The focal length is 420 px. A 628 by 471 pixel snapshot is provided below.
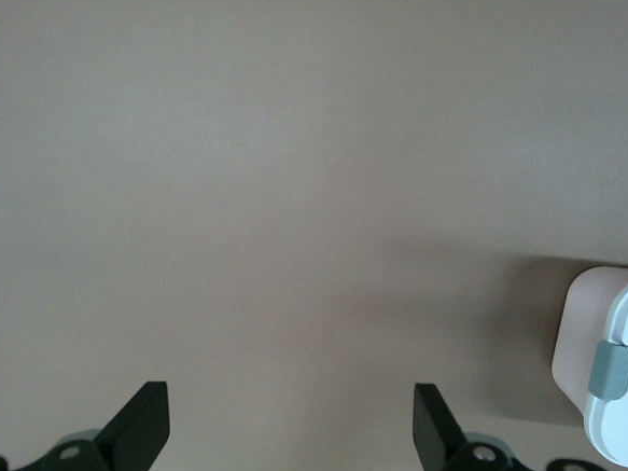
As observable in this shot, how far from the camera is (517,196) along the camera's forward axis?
586 mm

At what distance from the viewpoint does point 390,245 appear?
0.602m

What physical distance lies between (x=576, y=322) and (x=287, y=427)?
445 mm

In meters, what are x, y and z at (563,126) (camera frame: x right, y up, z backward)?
(0.343, 0.149, -0.571)

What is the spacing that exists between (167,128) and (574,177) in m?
0.575

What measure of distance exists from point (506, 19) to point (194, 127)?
44.6 centimetres

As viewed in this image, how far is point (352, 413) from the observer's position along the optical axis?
0.640 metres

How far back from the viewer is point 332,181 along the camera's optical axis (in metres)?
0.594

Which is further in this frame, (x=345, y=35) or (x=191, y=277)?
(x=191, y=277)

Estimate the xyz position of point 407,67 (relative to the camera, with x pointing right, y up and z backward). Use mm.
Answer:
(127, 227, -569)

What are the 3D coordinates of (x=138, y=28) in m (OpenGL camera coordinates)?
(-0.240, 0.283, -0.577)

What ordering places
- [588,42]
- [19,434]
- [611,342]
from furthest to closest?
[19,434], [588,42], [611,342]

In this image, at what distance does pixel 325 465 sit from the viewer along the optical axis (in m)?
0.654

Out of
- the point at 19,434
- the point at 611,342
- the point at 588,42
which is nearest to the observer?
the point at 611,342

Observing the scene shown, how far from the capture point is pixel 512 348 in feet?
2.018

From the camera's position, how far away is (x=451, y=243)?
59.8 centimetres

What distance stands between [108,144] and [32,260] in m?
0.214

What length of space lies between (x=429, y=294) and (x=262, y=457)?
0.372m

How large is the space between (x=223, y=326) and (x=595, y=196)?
0.568 metres

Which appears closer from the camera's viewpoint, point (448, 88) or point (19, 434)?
point (448, 88)

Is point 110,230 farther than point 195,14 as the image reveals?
Yes

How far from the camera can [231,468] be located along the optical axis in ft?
2.172

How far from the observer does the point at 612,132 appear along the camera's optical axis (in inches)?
22.39
